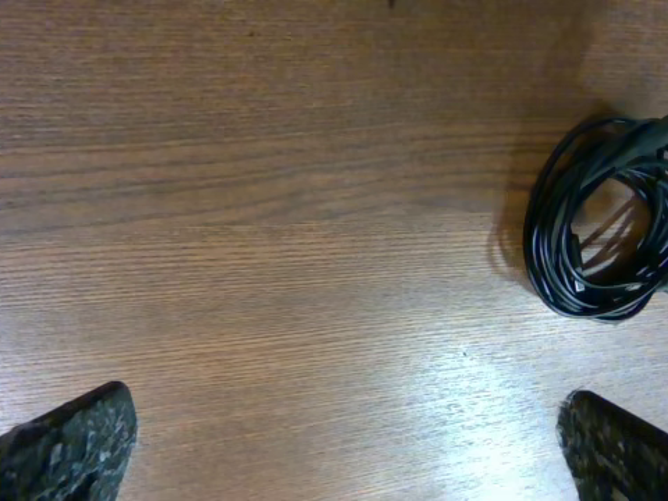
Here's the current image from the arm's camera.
Input: Straight-line distance, the spot at pixel (x=639, y=276) to the spot at pixel (x=164, y=437) in inches? Tell me briefly.
Output: 10.3 in or so.
Input: How far is the spot at pixel (x=245, y=369) from me, looking through this camera in inches? Answer in a sentence.
Output: I'd estimate 8.6 in.
Input: what is distance of the spot at pixel (x=43, y=287) to the camera
Give it in inches. Tell me briefly.
Output: Estimated at 7.4 in.
Input: Depth to the spot at pixel (x=164, y=437), please. Give it in inches. Answer in a sentence.
Output: The spot at pixel (x=164, y=437) sits about 8.7 in away.
